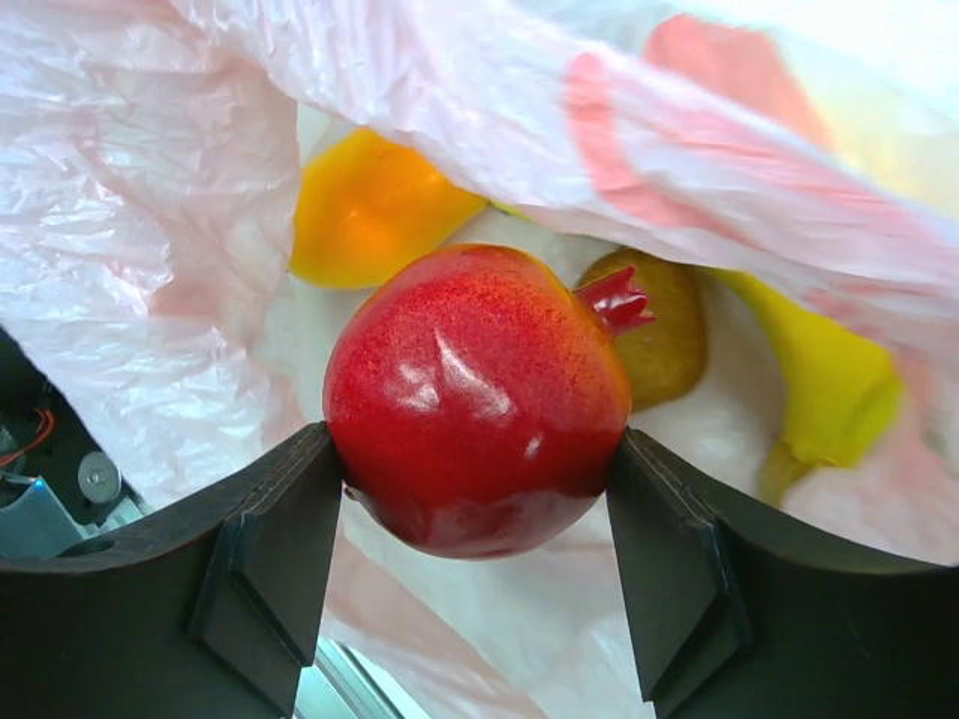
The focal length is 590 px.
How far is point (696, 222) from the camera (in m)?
0.100
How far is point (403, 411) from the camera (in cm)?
11.5
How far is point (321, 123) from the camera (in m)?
0.303
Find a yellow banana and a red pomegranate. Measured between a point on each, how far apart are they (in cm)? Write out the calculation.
Yellow banana: pixel (824, 390), depth ≈ 20.8 cm
Red pomegranate: pixel (472, 375), depth ≈ 11.3 cm
Gap in the image plane ≈ 12.5 cm
Depth gap = 20.8 - 11.3 = 9.5 cm
Total distance = sqrt(gap in the image plane^2 + depth gap^2) = sqrt(12.5^2 + 9.5^2) = 15.7 cm
